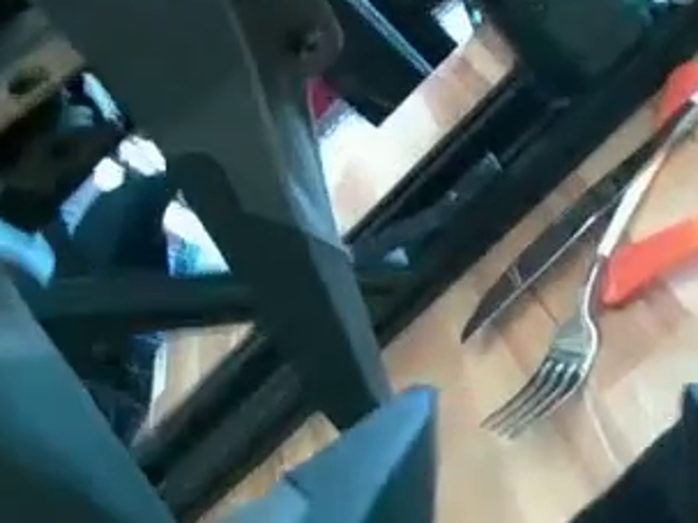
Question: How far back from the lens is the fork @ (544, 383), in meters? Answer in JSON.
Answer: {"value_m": 0.265}

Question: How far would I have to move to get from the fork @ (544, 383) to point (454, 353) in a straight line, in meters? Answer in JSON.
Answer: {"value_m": 0.059}

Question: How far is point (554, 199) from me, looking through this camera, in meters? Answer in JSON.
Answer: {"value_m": 0.323}

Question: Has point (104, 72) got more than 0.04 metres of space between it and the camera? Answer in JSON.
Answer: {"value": true}

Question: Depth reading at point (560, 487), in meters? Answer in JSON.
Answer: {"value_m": 0.236}

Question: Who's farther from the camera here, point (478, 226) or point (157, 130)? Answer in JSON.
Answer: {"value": "point (478, 226)"}

